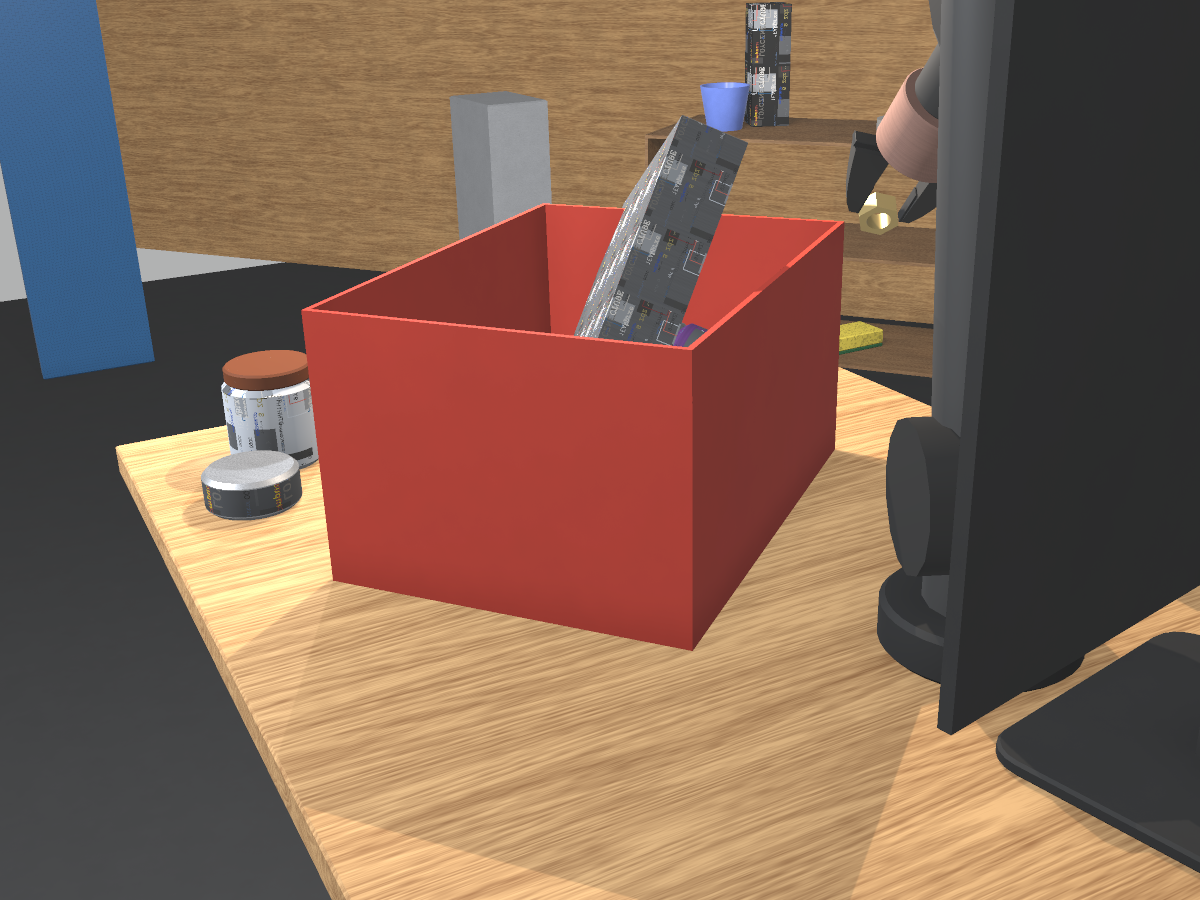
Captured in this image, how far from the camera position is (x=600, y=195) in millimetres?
4864

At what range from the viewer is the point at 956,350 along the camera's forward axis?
2.703 ft

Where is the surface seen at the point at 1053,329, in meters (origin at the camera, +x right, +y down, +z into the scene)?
(0.189, -0.050, 0.544)

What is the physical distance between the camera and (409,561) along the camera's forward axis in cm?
98.7

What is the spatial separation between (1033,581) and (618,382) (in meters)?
0.34

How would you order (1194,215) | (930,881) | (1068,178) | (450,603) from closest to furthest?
(1068,178) < (1194,215) < (930,881) < (450,603)

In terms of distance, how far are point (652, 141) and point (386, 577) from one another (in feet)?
4.89

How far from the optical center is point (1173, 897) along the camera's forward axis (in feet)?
2.20

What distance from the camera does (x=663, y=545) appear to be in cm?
89.0

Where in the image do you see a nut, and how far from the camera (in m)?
[878, 220], 1.138 m

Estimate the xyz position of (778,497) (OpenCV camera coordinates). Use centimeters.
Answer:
(14.7, 3.9, 107.6)

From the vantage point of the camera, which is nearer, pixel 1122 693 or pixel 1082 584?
pixel 1082 584

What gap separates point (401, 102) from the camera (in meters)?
5.09

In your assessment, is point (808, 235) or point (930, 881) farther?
point (808, 235)

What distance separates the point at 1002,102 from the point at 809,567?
1.921ft

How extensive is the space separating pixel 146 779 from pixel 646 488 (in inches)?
63.74

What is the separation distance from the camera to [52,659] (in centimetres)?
256.4

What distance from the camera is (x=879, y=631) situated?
35.76 inches

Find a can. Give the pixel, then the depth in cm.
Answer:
(251, 485), 112.3 cm
